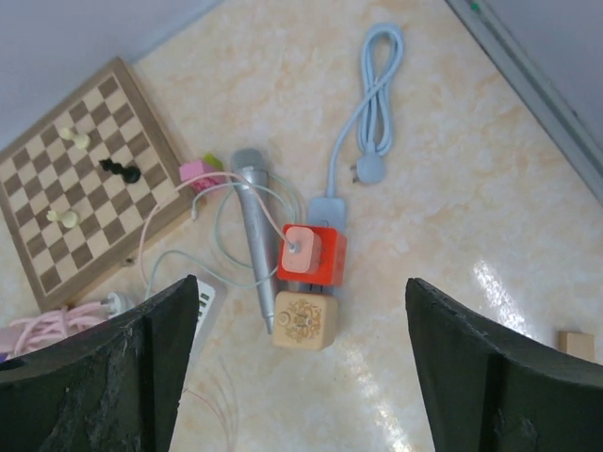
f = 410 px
red block in view: Yes
sensor-to-surface at (542,45) distance: 464 mm
